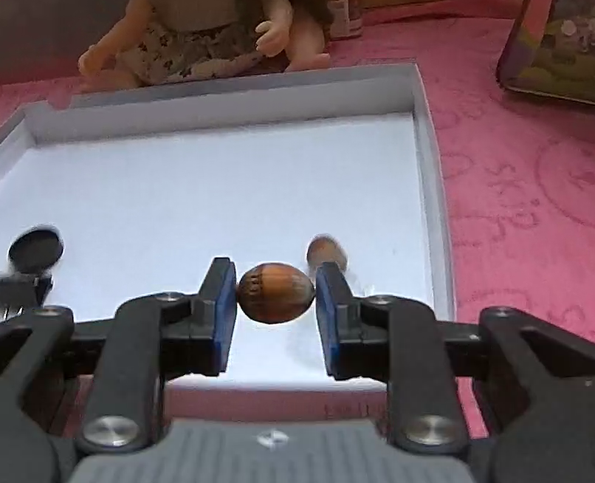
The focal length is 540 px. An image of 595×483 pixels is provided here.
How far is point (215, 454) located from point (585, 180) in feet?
0.908

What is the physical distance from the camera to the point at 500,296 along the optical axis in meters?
0.232

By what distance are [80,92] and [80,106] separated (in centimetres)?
10.1

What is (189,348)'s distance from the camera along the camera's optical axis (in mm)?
97

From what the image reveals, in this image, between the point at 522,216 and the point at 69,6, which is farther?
the point at 69,6

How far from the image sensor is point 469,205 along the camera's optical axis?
277 millimetres

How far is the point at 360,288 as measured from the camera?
9.85 inches

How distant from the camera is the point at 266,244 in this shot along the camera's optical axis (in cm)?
28.1

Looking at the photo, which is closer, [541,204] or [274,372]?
[274,372]

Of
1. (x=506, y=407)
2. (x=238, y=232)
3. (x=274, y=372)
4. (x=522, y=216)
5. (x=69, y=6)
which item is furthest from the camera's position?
(x=69, y=6)

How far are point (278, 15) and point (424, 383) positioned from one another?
0.368 meters

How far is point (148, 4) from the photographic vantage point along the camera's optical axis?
432 millimetres

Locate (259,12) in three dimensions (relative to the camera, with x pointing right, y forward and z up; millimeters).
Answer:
(-29, 407, 179)

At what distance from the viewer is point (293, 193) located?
1.006 ft

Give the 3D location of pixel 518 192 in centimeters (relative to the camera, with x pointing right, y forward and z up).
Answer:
(11.8, 27.8, 2.3)

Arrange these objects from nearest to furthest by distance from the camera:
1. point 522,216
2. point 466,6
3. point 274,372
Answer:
1. point 274,372
2. point 522,216
3. point 466,6

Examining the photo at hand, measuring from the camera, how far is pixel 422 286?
9.57 inches

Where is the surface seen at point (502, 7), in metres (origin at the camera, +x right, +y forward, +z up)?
(0.187, 0.438, 0.203)

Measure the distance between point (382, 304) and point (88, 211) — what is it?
0.867 ft

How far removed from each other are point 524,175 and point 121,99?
0.901ft

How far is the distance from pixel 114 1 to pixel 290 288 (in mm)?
456

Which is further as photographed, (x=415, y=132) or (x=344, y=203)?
(x=415, y=132)

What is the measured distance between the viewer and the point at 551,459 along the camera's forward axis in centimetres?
5.4
